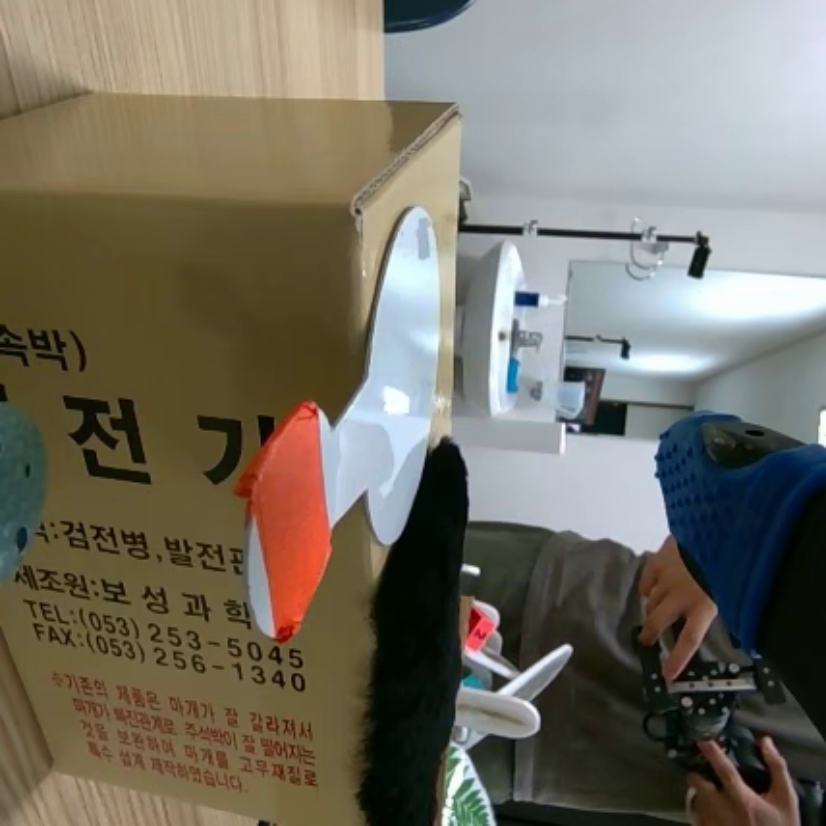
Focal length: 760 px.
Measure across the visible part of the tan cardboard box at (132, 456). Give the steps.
Physical size ≈ 18.9 cm
Edge pixels: (121, 784), (145, 97)
Size in pixels = √((145 − 121)² + (784 − 97)²) = 687 px
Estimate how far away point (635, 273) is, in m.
2.561
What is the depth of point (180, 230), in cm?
12.3
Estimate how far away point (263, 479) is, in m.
0.087
